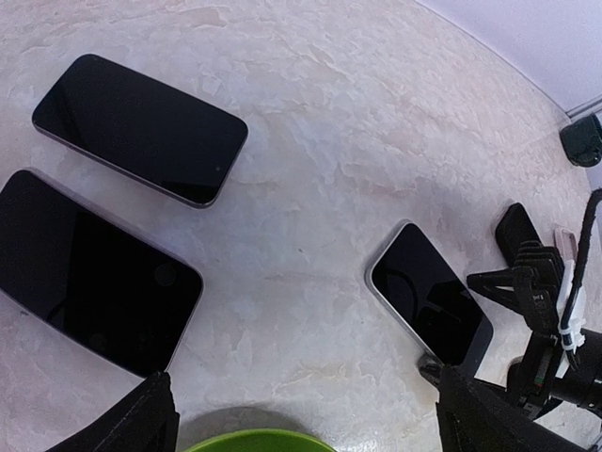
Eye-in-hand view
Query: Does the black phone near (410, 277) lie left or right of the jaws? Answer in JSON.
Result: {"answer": "right"}
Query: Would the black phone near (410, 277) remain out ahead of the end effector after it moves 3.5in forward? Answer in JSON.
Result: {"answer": true}
